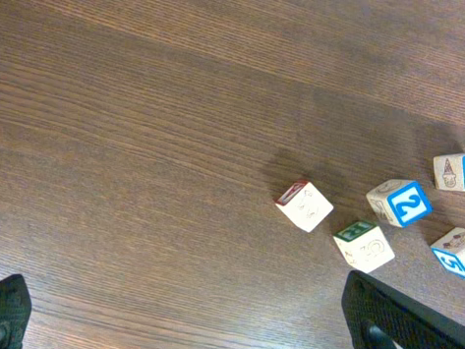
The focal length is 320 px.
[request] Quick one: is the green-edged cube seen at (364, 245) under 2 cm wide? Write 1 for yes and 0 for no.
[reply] 0
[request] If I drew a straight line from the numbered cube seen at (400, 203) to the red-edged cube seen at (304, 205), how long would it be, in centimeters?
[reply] ~8.1 cm.
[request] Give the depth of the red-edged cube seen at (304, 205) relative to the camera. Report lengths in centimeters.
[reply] ~26.3 cm.
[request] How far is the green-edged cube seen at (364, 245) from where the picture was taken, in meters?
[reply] ~0.264 m.
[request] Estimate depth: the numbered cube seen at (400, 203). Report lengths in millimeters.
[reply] ~263 mm.
